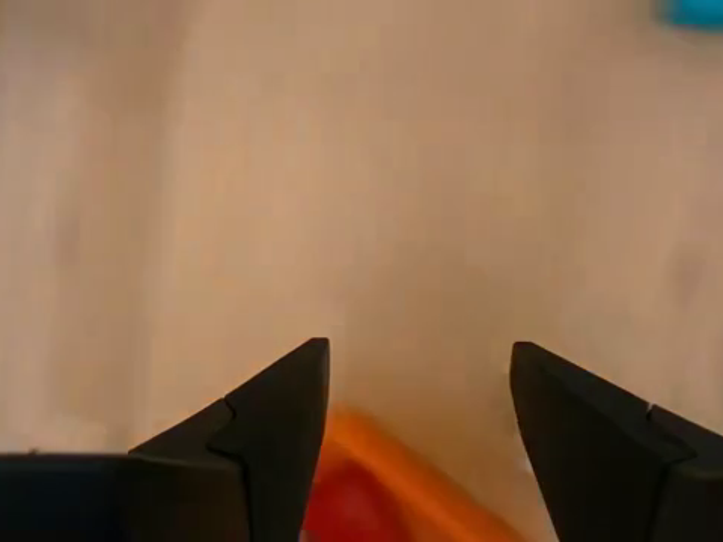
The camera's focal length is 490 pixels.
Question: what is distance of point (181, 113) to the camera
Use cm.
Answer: 23.0 cm

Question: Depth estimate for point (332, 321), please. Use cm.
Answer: 22.6 cm

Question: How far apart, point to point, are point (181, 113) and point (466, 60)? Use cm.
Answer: 13.3 cm

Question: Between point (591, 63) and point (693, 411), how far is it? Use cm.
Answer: 15.9 cm

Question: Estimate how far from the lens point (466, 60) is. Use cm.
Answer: 21.4 cm

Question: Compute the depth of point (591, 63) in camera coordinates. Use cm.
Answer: 20.8 cm

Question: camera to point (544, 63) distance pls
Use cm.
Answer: 21.1 cm

